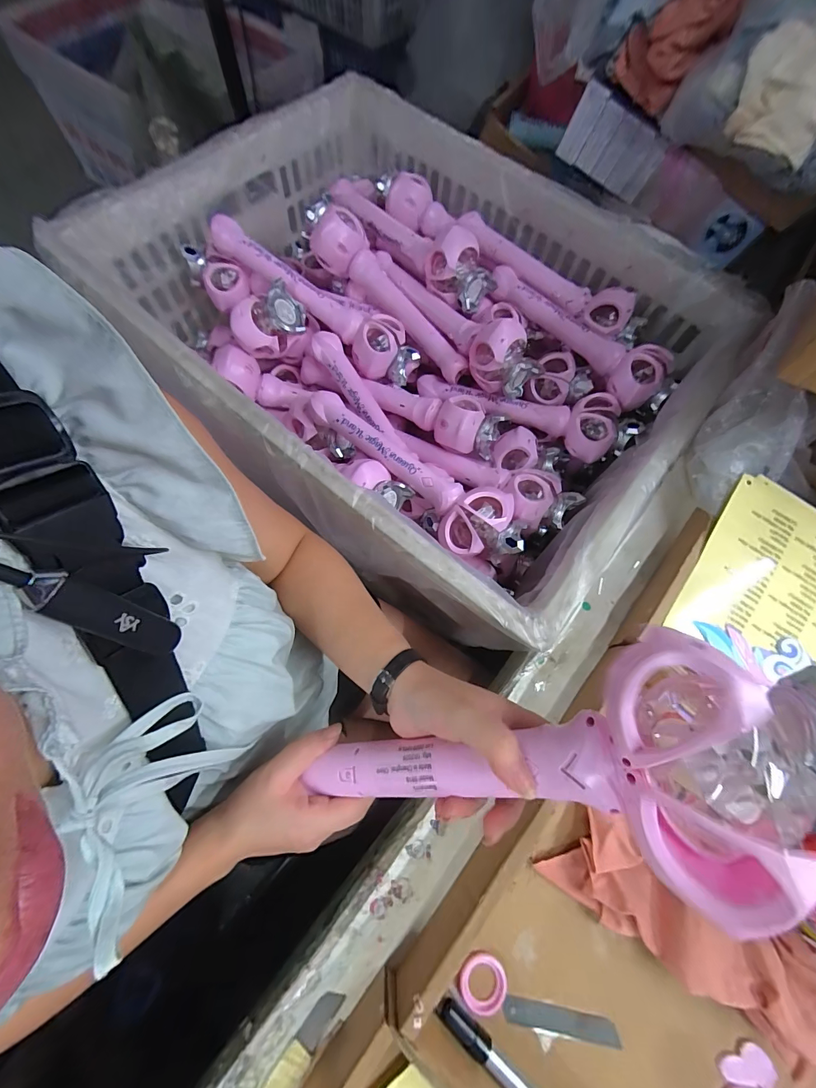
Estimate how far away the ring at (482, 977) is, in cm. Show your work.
Edges: (481, 951), (481, 1018)
True size ≈ 5.5 cm
Size in pixels = 1018 - 951 = 67 px
Focal length ≈ 390 px
Depth = focal length × true size / size in pixels = 390 × 5.5 / 67 = 32.0 cm
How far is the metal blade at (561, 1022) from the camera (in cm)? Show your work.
Edges: (501, 1009), (621, 1039)
True size ≈ 10.0 cm
Size in pixels = √((621 - 501)² + (1039 - 1009)²) = 124 px
Depth = focal length × true size / size in pixels = 390 × 10.0 / 124 = 31.5 cm
